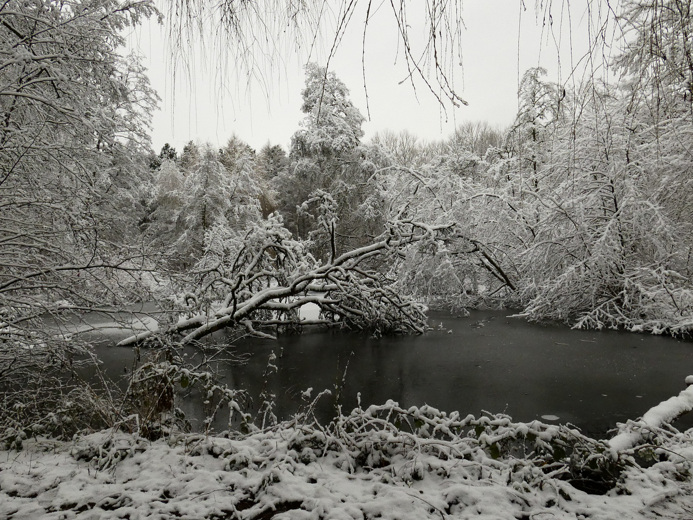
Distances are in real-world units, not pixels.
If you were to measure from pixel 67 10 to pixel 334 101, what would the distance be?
15.8 m

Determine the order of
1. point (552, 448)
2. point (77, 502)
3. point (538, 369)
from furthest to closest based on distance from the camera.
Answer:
point (538, 369) → point (552, 448) → point (77, 502)

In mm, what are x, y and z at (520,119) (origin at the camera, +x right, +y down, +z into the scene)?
(7179, -5763, 17236)

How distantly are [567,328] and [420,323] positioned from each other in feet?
11.1

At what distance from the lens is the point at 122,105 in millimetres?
7696

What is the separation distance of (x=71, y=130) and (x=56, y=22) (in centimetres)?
103

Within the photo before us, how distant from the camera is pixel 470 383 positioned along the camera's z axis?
236 inches

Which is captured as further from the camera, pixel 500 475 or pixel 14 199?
pixel 14 199

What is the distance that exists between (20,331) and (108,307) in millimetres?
939

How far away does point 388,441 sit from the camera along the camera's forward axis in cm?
328

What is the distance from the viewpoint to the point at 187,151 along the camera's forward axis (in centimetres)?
2779

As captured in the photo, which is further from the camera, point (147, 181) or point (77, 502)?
point (147, 181)

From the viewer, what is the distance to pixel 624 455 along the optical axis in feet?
9.54

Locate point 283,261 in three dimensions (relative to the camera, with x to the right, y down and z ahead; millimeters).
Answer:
(-1368, 25, 9291)

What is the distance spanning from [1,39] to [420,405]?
18.9ft

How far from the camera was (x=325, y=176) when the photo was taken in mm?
21083

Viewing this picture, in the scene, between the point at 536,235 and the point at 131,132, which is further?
the point at 536,235

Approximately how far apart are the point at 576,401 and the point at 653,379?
160cm

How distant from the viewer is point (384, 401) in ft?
17.7

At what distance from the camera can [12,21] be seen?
4051 millimetres

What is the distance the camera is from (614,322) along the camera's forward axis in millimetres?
9636

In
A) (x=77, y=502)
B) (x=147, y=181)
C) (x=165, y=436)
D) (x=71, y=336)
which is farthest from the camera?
(x=147, y=181)

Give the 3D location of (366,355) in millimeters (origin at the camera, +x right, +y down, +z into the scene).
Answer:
(383, 1786, 7940)
